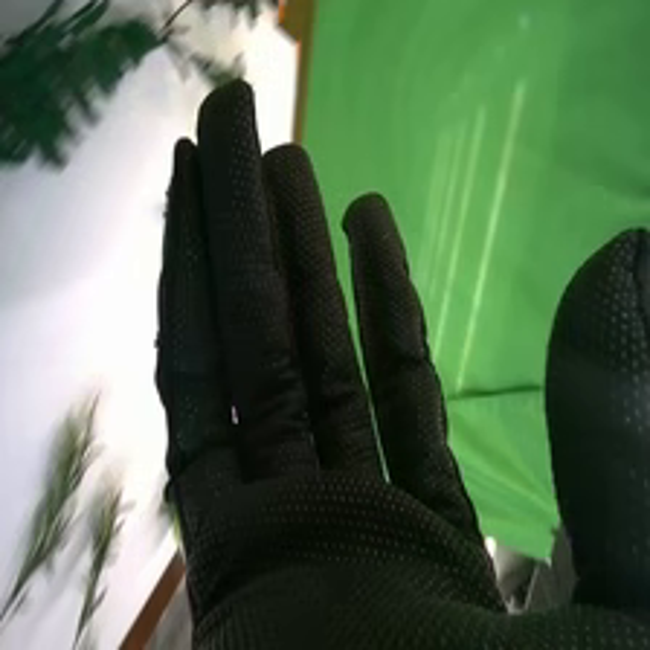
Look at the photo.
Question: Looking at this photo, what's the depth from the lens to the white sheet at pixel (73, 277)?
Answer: 17.5cm.

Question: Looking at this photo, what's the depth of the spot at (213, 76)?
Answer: 26.3cm.

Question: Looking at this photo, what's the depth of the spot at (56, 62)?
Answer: 15.2cm.

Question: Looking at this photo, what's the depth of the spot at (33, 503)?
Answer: 17.1cm.

